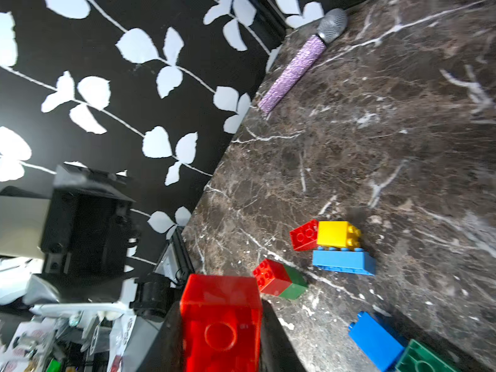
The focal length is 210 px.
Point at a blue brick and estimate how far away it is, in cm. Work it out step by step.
Location: (380, 343)
Endpoints: (365, 353), (385, 327)
Span in the image = √((385 − 365)² + (353 − 327)²) = 33 px
Actual span ≈ 3.3 cm
Depth = focal length × actual span / span in the image = 210 × 3.3 / 33 = 21.0 cm
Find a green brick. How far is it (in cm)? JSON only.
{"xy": [295, 290], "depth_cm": 30.9}
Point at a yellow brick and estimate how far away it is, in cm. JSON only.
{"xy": [339, 234], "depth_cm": 27.7}
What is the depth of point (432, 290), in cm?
21.4
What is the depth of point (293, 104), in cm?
50.4
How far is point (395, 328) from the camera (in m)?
0.225
